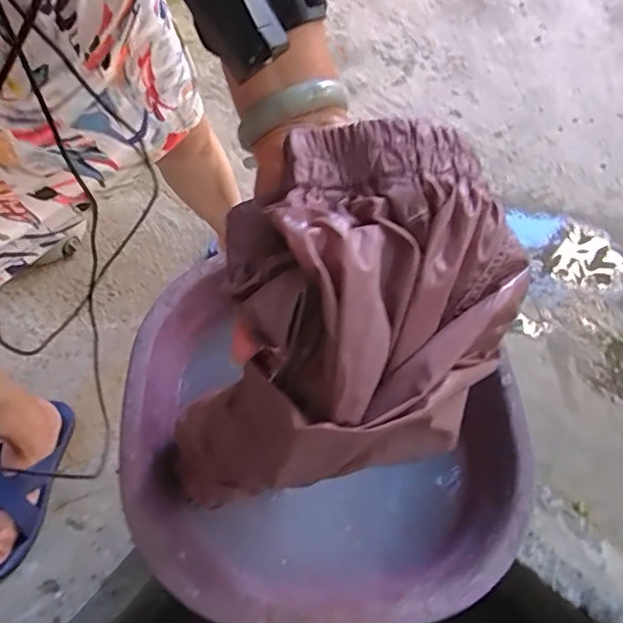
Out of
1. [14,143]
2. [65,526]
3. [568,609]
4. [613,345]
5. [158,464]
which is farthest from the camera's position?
[613,345]

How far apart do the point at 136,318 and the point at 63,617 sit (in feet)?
1.812

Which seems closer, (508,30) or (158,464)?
(158,464)

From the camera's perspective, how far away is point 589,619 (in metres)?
0.420

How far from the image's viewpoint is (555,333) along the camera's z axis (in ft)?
3.886

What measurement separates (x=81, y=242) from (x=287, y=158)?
3.446ft

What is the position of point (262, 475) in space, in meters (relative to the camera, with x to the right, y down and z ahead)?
(-0.024, 0.082, 0.274)

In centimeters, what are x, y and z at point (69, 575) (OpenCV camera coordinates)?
(-34.1, 37.1, 77.2)

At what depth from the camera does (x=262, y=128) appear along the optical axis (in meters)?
0.319

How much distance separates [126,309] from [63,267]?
7.25 inches

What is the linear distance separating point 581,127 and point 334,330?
5.102 ft

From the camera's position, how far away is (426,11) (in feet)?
5.868

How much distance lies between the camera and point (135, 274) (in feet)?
3.884

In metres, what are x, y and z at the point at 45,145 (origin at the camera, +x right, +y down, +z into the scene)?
(-0.257, -0.161, 0.530)

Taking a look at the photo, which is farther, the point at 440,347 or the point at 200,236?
the point at 200,236

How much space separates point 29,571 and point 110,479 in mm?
157

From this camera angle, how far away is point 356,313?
0.822ft

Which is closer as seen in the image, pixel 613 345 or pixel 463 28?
pixel 613 345

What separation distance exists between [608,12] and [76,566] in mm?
2218

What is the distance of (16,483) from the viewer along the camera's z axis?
0.814 metres

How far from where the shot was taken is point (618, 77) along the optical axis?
1.693m

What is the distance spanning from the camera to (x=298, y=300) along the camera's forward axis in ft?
0.841

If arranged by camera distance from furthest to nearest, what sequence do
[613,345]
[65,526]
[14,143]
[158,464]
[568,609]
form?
[613,345] → [65,526] → [14,143] → [568,609] → [158,464]
